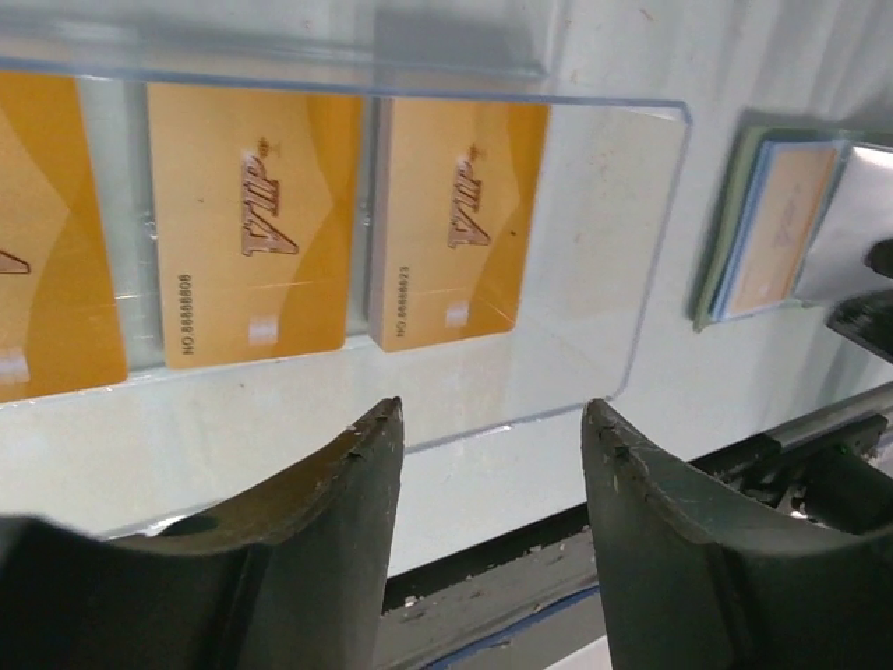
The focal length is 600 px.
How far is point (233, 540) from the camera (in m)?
0.064
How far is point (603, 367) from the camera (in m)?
0.294
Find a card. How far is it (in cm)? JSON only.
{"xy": [11, 328], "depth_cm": 14.7}
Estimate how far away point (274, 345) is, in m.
0.187
